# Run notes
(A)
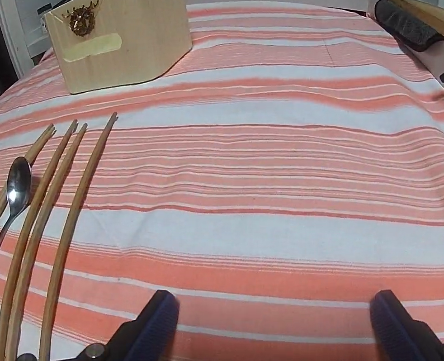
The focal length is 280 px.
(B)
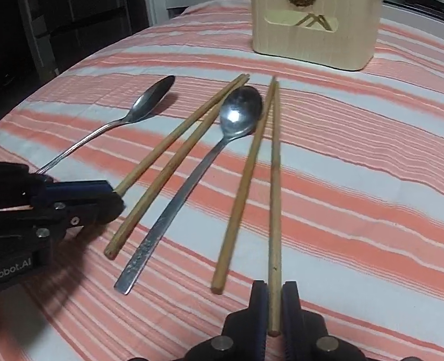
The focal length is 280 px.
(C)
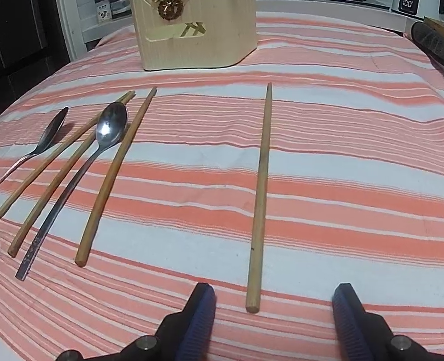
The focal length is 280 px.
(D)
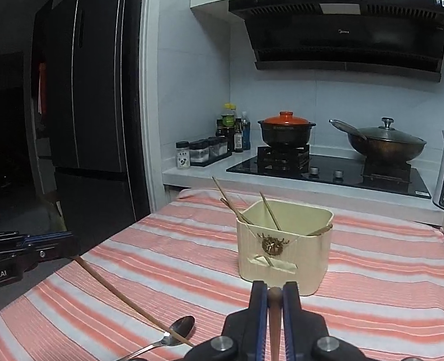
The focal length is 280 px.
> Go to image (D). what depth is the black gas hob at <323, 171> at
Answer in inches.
Roughly 38.5 in.
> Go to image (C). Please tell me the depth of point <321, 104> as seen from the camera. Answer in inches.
Around 9.4 in.
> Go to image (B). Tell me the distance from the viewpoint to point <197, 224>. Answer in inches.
About 6.1 in.
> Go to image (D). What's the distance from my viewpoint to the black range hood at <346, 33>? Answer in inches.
Somewhere near 37.8 in.
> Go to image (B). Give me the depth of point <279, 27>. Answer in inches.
Roughly 12.1 in from the viewpoint.
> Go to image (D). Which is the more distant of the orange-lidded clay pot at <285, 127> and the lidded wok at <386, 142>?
I'd go with the orange-lidded clay pot.
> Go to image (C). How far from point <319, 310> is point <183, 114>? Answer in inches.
My estimate is 8.1 in.
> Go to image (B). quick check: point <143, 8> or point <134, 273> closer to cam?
Point <134, 273> sits closer.
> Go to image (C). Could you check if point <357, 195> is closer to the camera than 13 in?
yes
